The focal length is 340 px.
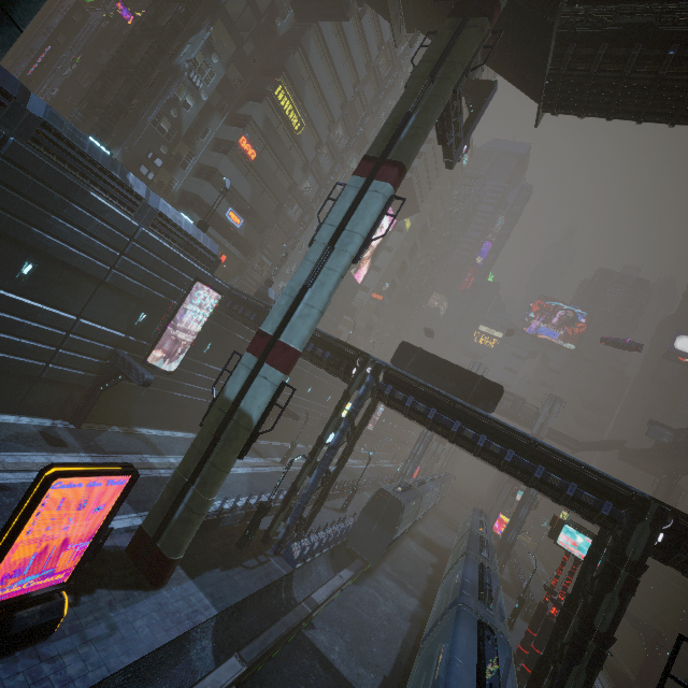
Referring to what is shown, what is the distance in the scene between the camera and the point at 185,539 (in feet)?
42.3

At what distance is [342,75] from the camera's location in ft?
127

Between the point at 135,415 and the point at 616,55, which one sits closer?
the point at 616,55

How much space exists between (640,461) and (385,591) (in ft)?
188

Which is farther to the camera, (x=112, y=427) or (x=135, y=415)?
(x=135, y=415)

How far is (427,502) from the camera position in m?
38.3

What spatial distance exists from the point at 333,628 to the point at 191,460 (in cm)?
1201

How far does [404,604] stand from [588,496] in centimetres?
1580

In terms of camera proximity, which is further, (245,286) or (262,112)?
(245,286)

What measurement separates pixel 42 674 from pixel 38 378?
1454 cm

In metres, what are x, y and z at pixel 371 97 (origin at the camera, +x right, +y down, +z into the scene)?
(3.85, -34.67, 48.34)

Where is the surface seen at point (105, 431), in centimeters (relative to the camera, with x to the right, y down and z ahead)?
(-1491, 549, 2155)

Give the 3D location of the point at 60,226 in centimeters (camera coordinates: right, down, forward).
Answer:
(-1338, -556, 1625)

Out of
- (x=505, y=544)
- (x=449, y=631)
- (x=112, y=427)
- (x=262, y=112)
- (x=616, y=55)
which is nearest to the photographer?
(x=449, y=631)

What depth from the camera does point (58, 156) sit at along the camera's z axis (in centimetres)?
1570

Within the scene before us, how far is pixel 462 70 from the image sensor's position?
1521 centimetres

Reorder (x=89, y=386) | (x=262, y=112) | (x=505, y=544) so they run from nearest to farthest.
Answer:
(x=89, y=386), (x=262, y=112), (x=505, y=544)

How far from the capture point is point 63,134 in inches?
608

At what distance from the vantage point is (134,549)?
43.5 feet

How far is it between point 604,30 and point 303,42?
2809cm

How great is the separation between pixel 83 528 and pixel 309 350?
43.9 ft

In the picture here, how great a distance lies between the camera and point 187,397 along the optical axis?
26.9 metres

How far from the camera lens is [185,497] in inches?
521
